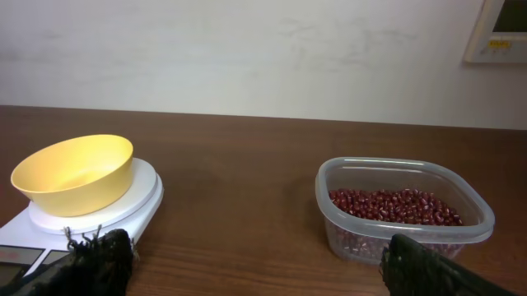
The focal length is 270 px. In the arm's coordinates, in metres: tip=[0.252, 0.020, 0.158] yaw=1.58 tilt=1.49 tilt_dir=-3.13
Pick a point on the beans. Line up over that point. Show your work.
Beans: at (395, 205)
Going straight down, the gripper lands: below the image
Gap right in the image: about 0.149 m
Gap up in the image: about 0.163 m
Image right, in the arm's axes = (cos(yaw), sin(yaw)) = (cos(1.58), sin(1.58)) = (-0.009, 1.000)
Image up, in the arm's axes = (-sin(yaw), cos(yaw)) = (-1.000, -0.009)
Move = gap right * image right + gap up * image up = 0.149 * (-0.009, 1.000) + 0.163 * (-1.000, -0.009) = (-0.164, 0.148) m
Target = tip + move = (0.252, 0.020) + (-0.164, 0.148) = (0.088, 0.168) m
Distance to move = sqrt((-0.164)^2 + 0.148^2) = 0.221 m
Lined up before the move (within 0.02 m)? 0.221 >= 0.02, so no
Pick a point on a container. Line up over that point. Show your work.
Container: at (346, 238)
Going straight down, the gripper lands: below the image
Gap right in the image: about 0.083 m
Gap up in the image: about 0.121 m
Image right, in the arm's axes = (cos(yaw), sin(yaw)) = (cos(1.58), sin(1.58)) = (-0.009, 1.000)
Image up, in the arm's axes = (-sin(yaw), cos(yaw)) = (-1.000, -0.009)
Move = gap right * image right + gap up * image up = 0.083 * (-0.009, 1.000) + 0.121 * (-1.000, -0.009) = (-0.122, 0.082) m
Target = tip + move = (0.252, 0.020) + (-0.122, 0.082) = (0.130, 0.102) m
Distance to move = sqrt((-0.122)^2 + 0.082^2) = 0.147 m
Lined up before the move (within 0.02 m)? 0.147 >= 0.02, so no
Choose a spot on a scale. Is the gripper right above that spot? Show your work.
Scale: at (141, 205)
Going straight down, the gripper lands: below the image
Gap right in the image: about -0.144 m
Gap up in the image: about 0.177 m
Image right, in the arm's axes = (cos(yaw), sin(yaw)) = (cos(1.58), sin(1.58)) = (-0.009, 1.000)
Image up, in the arm's axes = (-sin(yaw), cos(yaw)) = (-1.000, -0.009)
Move = gap right * image right + gap up * image up = -0.144 * (-0.009, 1.000) + 0.177 * (-1.000, -0.009) = (-0.176, -0.146) m
Target = tip + move = (0.252, 0.020) + (-0.176, -0.146) = (0.076, -0.126) m
Distance to move = sqrt((-0.176)^2 + (-0.146)^2) = 0.229 m
Lined up (within 0.02 m)? 0.229 >= 0.02, so no
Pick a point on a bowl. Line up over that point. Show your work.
Bowl: at (74, 172)
Going straight down, the gripper lands: below the image
Gap right in the image: about -0.245 m
Gap up in the image: about 0.219 m
Image right, in the arm's axes = (cos(yaw), sin(yaw)) = (cos(1.58), sin(1.58)) = (-0.009, 1.000)
Image up, in the arm's axes = (-sin(yaw), cos(yaw)) = (-1.000, -0.009)
Move = gap right * image right + gap up * image up = -0.245 * (-0.009, 1.000) + 0.219 * (-1.000, -0.009) = (-0.217, -0.247) m
Target = tip + move = (0.252, 0.020) + (-0.217, -0.247) = (0.035, -0.227) m
Distance to move = sqrt((-0.217)^2 + (-0.247)^2) = 0.329 m
Lined up before the move (within 0.02 m)? 0.329 >= 0.02, so no
